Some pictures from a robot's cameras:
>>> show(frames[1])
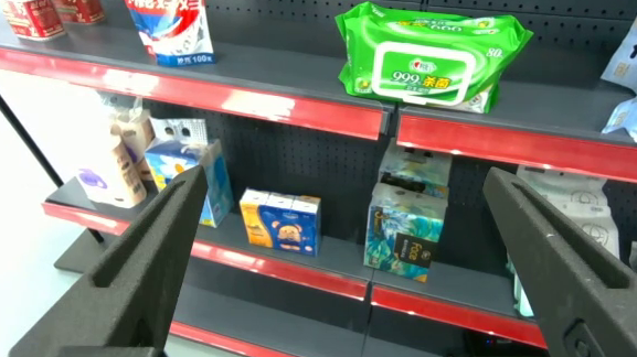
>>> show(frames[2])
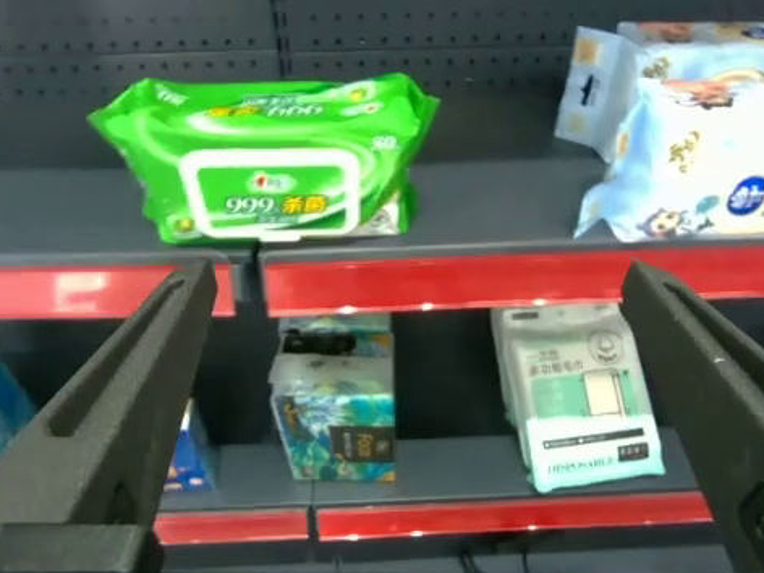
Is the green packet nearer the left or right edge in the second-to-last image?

Right

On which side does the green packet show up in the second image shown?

Left

